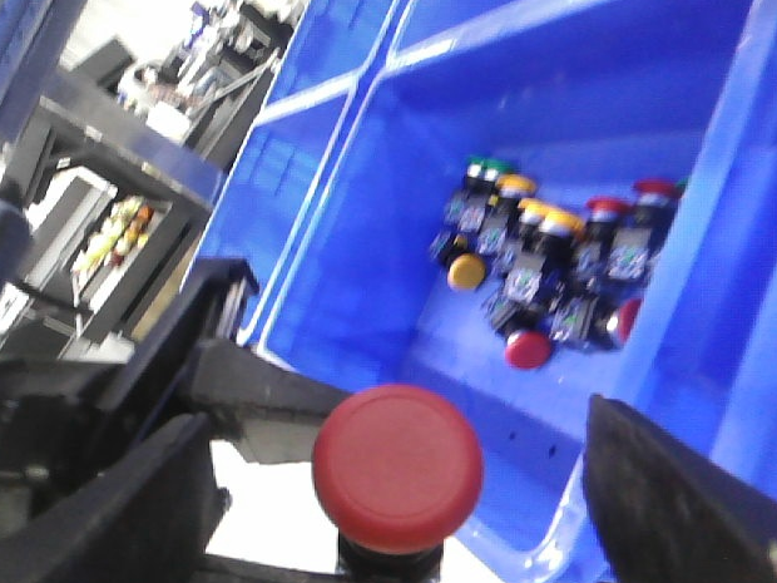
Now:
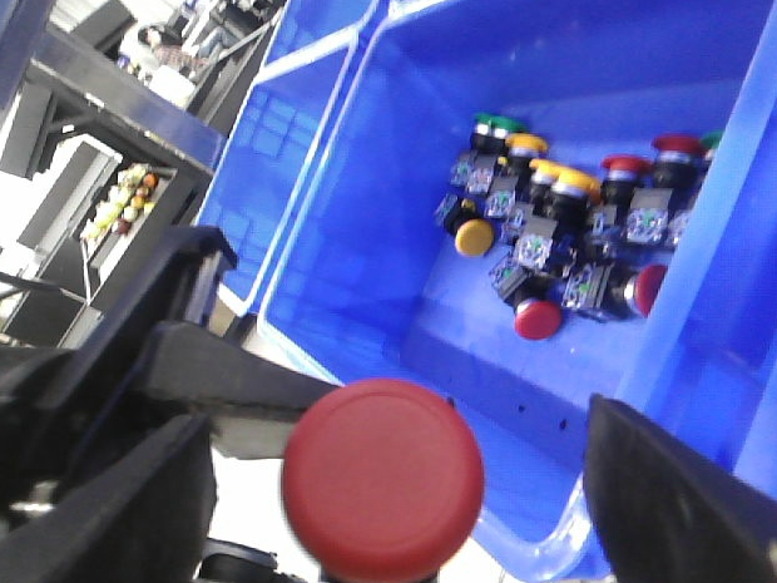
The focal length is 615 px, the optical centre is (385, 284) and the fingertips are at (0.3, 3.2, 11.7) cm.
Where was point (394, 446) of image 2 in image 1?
[408, 438]
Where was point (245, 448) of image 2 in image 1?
[268, 450]
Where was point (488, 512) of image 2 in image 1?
[484, 524]
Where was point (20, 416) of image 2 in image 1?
[85, 415]
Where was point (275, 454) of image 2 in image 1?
[295, 457]
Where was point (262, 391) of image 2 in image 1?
[289, 398]
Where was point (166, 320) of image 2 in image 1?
[202, 337]
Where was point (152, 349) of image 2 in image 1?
[194, 361]
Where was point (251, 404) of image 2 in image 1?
[279, 409]
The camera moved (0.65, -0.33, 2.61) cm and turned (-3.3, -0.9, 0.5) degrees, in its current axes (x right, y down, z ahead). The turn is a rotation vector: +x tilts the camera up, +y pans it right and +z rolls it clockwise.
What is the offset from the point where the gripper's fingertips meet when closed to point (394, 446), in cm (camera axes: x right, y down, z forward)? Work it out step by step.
Same point in image 1: (408, 438)
Lens distortion: small
Without the rotation = (408, 438) rotated by (3.3, 0.9, -0.5) degrees = (419, 401)
Disparity in y = 401 − 446 = -45 px
Pixels from centre = 401 − 284 = 117 px
Depth = (focal length × move down − pixels from centre × move ahead) / disparity = (615 × (-0.33) − 117 × 2.61) / (-45) = (-202.95 − 305.37) / (-45) = -508.32 / (-45) = 11.3 cm
Right of the camera = (x − centre x) × depth / focal length = (394 − 385) × 11.3 / 615 = 0.2 cm
Down from the camera = (y − centre y) × depth / focal length = (446 − 284) × 11.3 / 615 = 3.0 cm
Offset = (right, down, depth) − fingertips = (0.2, 3.0, 11.3) − (0.3, 3.2, 11.7) = (-0.1, -0.2, -0.4) cm
Between the fingers? yes
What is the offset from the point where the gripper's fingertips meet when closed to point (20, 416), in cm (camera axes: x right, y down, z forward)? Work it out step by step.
Same point in image 1: (85, 415)
Lens distortion: small
Without the rotation = (85, 415) rotated by (3.3, 0.9, -0.5) degrees = (101, 380)
Disparity in x = 101 − 20 = 81 px
Pixels from centre = 101 − 385 = -284 px
Depth = (focal length × move right − pixels from centre × move ahead) / disparity = (615 × 0.65 − (-284) × 2.61) / 81 = (399.75 − (-741.24)) / 81 = 1140.99 / 81 = 14.1 cm
Right of the camera = (x − centre x) × depth / focal length = (20 − 385) × 14.1 / 615 = -8.4 cm
Down from the camera = (y − centre y) × depth / focal length = (416 − 284) × 14.1 / 615 = 3.0 cm
Offset = (right, down, depth) − fingertips = (-8.4, 3.0, 14.1) − (0.3, 3.2, 11.7) = (-8.7, -0.2, 2.4) cm
Between the fingers? no
